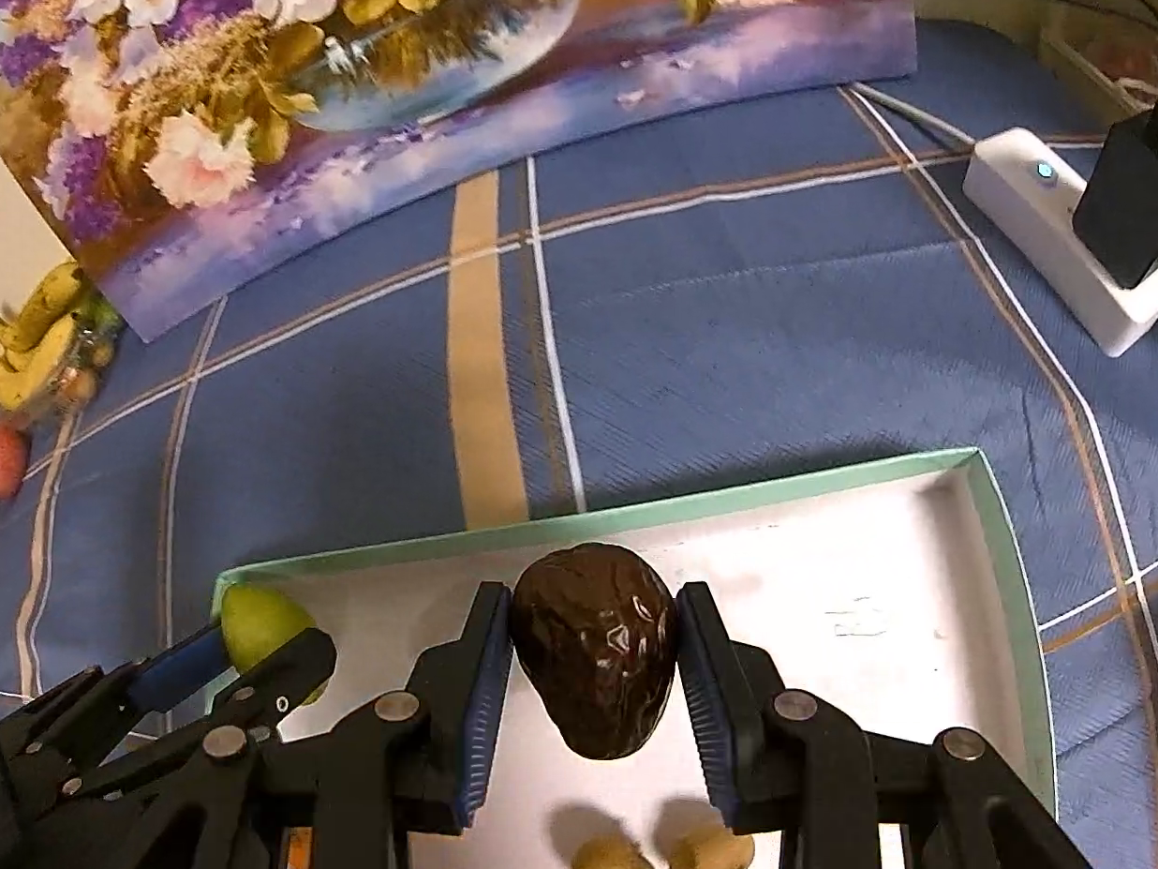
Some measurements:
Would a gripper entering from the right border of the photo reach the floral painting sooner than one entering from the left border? no
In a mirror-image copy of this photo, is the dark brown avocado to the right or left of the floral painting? left
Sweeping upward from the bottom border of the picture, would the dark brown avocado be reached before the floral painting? yes
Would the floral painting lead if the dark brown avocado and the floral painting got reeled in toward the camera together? no
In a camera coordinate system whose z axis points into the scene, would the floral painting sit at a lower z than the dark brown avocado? no
